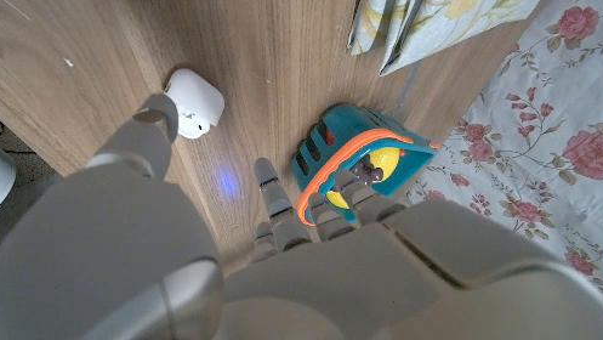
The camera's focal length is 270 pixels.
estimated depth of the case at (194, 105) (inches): 9.0
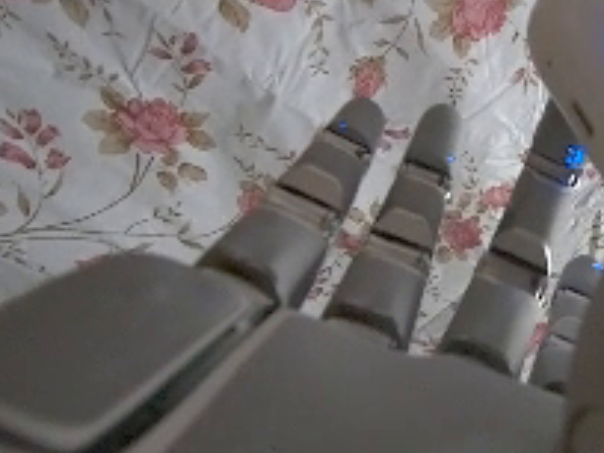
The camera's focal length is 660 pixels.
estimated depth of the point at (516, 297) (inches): 5.0
